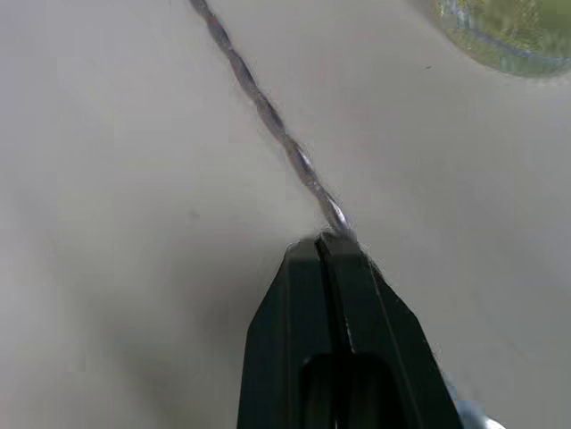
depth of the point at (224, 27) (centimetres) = 14.2
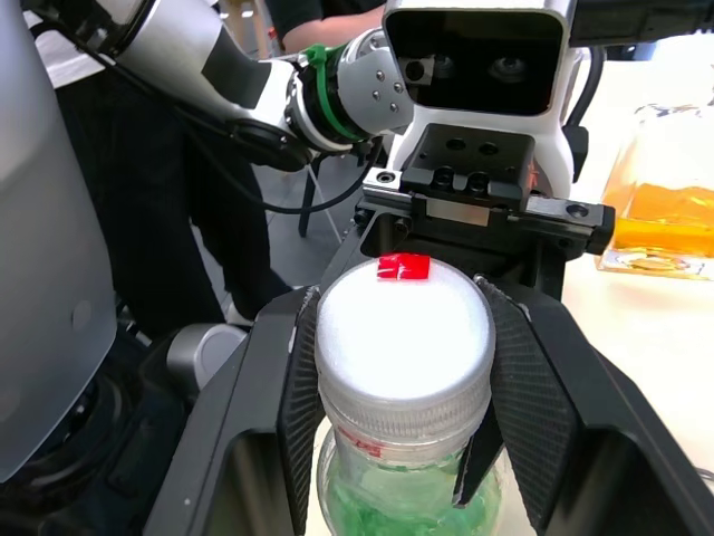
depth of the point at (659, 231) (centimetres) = 31.2
